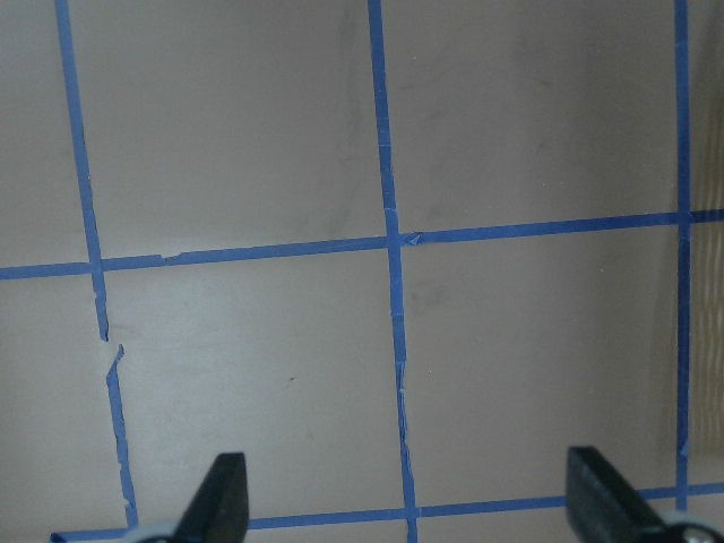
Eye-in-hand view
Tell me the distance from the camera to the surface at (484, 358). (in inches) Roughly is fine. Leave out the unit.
18

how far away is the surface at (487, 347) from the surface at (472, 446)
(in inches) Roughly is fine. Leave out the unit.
3

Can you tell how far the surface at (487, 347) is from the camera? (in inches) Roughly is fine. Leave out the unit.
18

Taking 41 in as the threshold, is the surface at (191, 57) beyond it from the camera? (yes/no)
no

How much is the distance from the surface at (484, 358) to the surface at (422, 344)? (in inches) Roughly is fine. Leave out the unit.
2

